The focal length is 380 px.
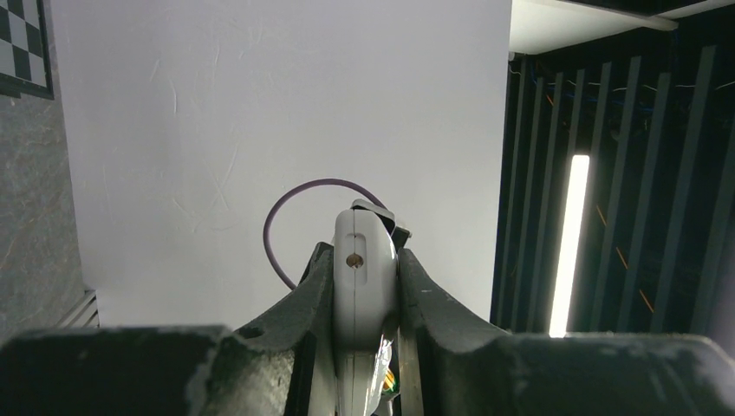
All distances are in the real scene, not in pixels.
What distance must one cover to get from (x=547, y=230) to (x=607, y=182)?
0.46 meters

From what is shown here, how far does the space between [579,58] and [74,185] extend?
2229mm

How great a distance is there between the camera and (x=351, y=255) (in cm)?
11.5

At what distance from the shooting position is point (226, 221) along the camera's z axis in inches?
30.68

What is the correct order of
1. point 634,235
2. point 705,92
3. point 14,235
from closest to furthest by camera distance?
point 14,235, point 705,92, point 634,235

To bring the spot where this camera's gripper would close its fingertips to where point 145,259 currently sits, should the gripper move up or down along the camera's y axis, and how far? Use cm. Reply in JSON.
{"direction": "down", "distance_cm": 8.1}

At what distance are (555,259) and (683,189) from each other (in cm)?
88.2

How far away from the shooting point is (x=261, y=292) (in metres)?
0.83

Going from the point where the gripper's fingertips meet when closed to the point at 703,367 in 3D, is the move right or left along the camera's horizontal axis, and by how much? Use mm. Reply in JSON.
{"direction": "right", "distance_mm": 31}

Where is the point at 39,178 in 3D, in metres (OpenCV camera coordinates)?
(-0.484, -0.045, 0.537)

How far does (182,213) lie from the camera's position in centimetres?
74.6

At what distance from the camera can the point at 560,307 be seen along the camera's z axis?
6.950ft

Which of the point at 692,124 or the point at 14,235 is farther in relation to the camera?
the point at 692,124

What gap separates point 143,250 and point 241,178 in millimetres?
235

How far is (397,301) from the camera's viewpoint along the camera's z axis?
11.2 centimetres

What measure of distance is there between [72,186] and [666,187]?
2.08m

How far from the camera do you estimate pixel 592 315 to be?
2.03m

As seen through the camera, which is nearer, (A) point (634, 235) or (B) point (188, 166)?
(B) point (188, 166)

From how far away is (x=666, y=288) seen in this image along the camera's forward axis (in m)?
1.64

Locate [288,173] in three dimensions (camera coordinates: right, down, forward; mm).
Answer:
(-184, -76, 806)

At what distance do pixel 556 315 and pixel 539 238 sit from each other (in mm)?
459

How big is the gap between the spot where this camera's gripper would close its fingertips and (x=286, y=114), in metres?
0.69

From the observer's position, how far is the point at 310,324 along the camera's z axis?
0.257 ft

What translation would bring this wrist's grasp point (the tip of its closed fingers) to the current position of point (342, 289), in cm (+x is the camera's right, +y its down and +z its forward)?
(-0.7, 0.4, -4.1)

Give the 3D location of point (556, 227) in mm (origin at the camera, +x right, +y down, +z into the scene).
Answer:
(1096, 109, 2231)

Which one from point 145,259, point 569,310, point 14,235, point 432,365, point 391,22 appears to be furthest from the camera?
point 569,310
